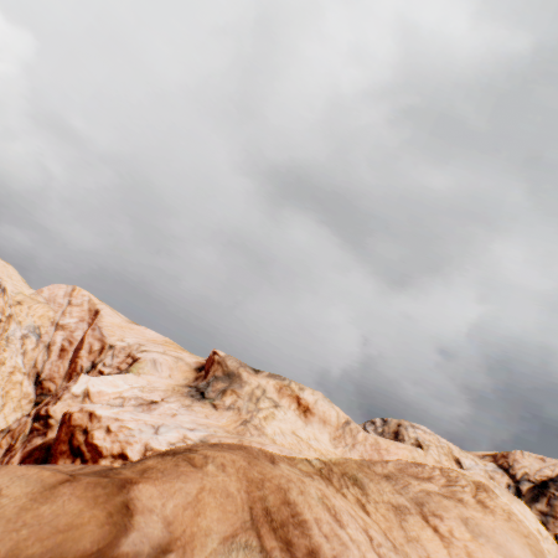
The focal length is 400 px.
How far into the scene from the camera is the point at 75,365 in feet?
132

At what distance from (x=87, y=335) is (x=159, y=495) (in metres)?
41.6

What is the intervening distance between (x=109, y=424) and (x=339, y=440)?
21372 mm

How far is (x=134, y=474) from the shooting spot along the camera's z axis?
6.16 metres

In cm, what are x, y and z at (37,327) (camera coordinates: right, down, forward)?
(-2710, 571, 4397)

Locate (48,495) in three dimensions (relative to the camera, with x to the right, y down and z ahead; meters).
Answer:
(-2.70, 2.55, 4.53)

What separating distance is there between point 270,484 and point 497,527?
5.66 m

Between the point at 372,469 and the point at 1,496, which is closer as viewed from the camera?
the point at 1,496

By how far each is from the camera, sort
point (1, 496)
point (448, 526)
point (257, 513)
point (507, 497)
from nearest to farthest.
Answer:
point (1, 496) → point (257, 513) → point (448, 526) → point (507, 497)

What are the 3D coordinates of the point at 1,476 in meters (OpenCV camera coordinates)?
(-3.48, 2.50, 4.84)

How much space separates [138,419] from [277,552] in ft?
74.0

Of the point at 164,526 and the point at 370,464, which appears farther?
the point at 370,464

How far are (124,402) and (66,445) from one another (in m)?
7.34

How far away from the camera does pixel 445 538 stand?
25.7 feet

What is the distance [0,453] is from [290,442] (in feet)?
72.4

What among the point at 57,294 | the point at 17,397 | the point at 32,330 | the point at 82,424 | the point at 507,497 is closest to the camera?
the point at 82,424

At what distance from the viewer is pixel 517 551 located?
8.11 metres

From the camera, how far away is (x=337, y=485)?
9544mm

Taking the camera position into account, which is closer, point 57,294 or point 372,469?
point 372,469

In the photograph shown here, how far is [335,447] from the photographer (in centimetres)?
3595

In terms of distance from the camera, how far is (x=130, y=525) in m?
4.45

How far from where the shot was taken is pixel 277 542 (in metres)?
5.69

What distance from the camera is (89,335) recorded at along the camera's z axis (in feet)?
137
